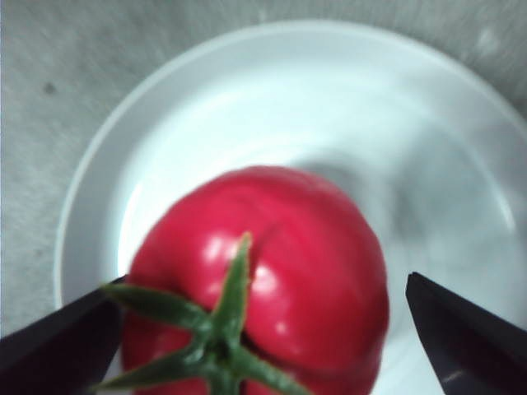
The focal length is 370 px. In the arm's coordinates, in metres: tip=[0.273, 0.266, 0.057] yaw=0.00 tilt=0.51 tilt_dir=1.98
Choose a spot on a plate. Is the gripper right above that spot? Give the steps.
Plate: pixel (356, 104)
Spot straight below the gripper: (273, 285)
Error right in the image: about 0.028 m
Error up in the image: about 0.068 m
Image right, in the arm's axes = (cos(yaw), sin(yaw)) = (cos(0.00), sin(0.00)) = (1.000, 0.000)
Image up, in the arm's axes = (-sin(yaw), cos(yaw)) = (0.000, 1.000)
Move = error right * image right + error up * image up = 0.028 * (1.000, 0.000) + 0.068 * (0.000, 1.000) = (0.028, 0.068) m
Target = tip + move = (0.273, 0.266) + (0.028, 0.068) = (0.301, 0.334) m
Length of the move = sqrt(0.028^2 + 0.068^2) = 0.074 m
Lined up (within 0.02 m)? 0.074 >= 0.02, so no
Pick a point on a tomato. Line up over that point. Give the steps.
Tomato: pixel (317, 321)
Spot straight below the gripper: (273, 285)
Error right in the image: about 0.018 m
Error up in the image: about -0.001 m
Image right, in the arm's axes = (cos(yaw), sin(yaw)) = (cos(0.00), sin(0.00)) = (1.000, 0.000)
Image up, in the arm's axes = (-sin(yaw), cos(yaw)) = (0.000, 1.000)
Move = error right * image right + error up * image up = 0.018 * (1.000, 0.000) + (-0.001) * (0.000, 1.000) = (0.018, -0.001) m
Target = tip + move = (0.273, 0.266) + (0.018, -0.001) = (0.291, 0.265) m
Length of the move = sqrt(0.018^2 + (-0.001)^2) = 0.018 m
Lined up before the move (within 0.02 m)? 0.018 < 0.02, so yes
